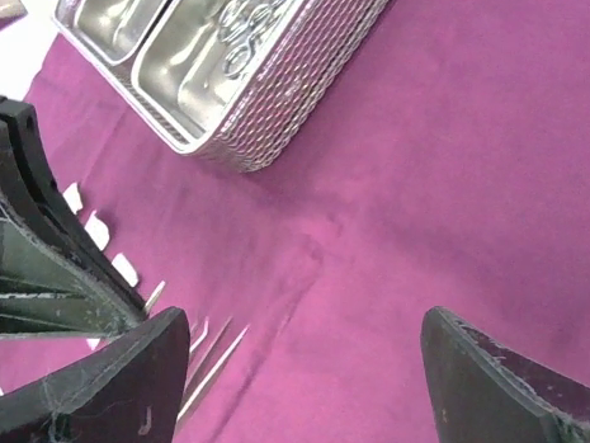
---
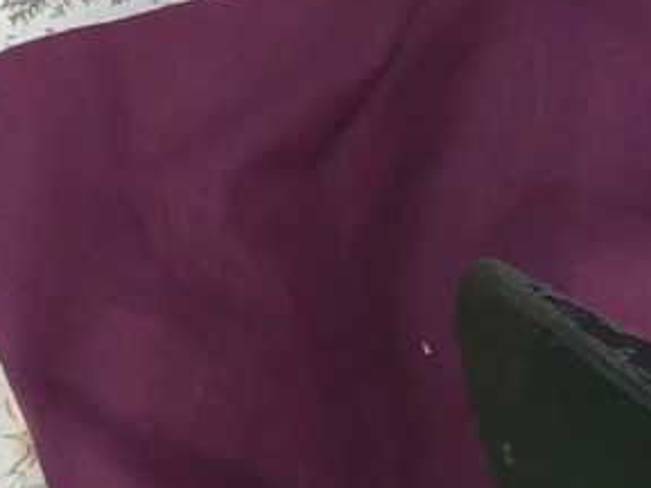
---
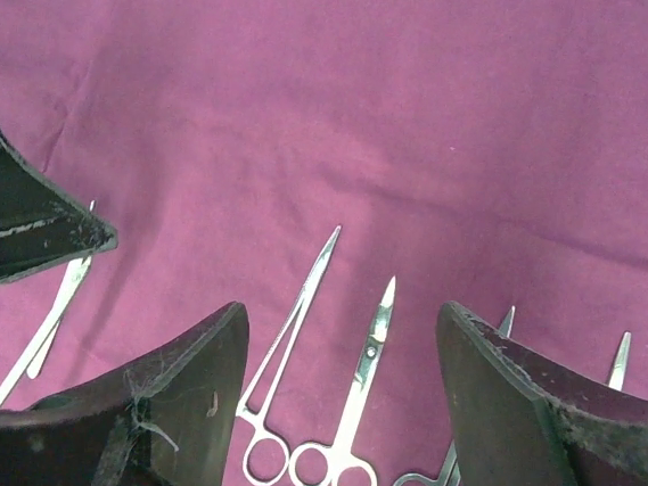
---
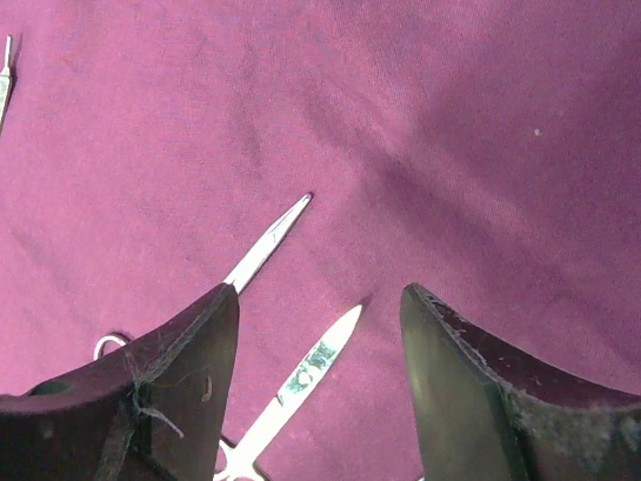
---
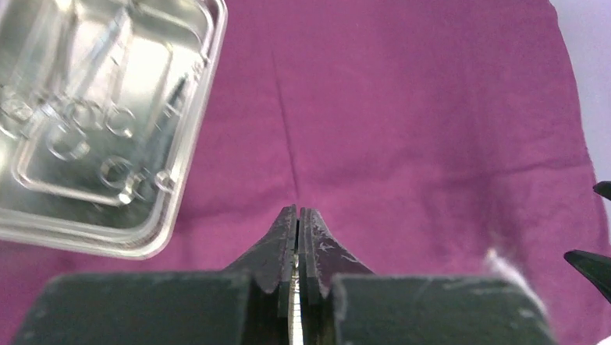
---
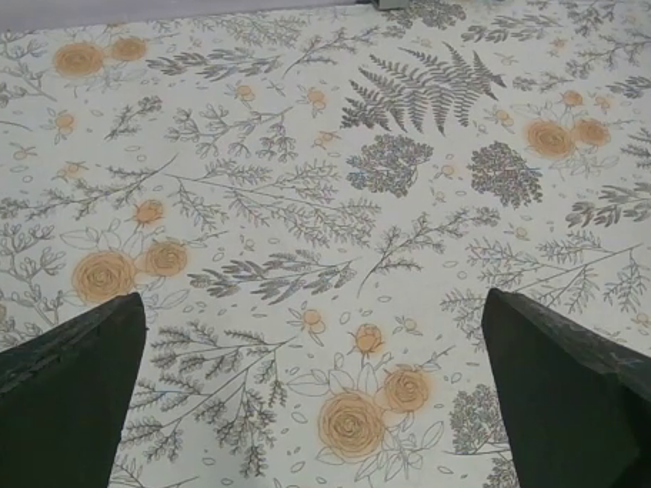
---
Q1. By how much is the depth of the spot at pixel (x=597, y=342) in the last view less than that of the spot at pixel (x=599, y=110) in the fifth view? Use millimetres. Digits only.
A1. 495

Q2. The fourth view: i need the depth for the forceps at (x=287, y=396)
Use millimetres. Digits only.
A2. 227

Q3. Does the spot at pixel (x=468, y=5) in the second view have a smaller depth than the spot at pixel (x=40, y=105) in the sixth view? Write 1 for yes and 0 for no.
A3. 1

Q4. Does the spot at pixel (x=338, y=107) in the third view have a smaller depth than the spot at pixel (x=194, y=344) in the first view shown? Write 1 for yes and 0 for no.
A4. 1

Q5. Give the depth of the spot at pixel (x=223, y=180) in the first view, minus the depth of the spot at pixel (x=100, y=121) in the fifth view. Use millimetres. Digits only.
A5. 107

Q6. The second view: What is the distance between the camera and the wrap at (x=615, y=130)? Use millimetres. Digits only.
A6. 314

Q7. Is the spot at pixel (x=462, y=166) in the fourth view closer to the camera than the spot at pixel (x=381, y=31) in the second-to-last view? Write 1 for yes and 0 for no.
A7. 1

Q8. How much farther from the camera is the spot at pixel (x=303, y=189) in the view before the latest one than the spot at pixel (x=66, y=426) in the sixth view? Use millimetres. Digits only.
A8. 281

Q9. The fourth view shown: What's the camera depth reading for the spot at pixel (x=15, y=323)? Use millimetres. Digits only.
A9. 298

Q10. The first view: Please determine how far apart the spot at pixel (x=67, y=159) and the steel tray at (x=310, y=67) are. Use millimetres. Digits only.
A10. 346

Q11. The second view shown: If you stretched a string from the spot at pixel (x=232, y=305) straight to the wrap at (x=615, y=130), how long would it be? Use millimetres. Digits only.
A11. 131

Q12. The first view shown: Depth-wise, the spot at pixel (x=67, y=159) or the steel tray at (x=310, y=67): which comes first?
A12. steel tray at (x=310, y=67)

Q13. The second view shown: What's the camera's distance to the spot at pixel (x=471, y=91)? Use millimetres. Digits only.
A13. 311

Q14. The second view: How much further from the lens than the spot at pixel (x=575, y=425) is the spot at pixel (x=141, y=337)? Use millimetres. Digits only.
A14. 160

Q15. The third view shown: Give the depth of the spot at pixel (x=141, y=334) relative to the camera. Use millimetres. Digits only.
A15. 325

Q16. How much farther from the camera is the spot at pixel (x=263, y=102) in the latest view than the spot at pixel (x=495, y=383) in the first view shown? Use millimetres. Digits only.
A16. 399

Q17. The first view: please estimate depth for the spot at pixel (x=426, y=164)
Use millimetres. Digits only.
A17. 320

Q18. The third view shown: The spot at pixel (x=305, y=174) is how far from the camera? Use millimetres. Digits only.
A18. 320

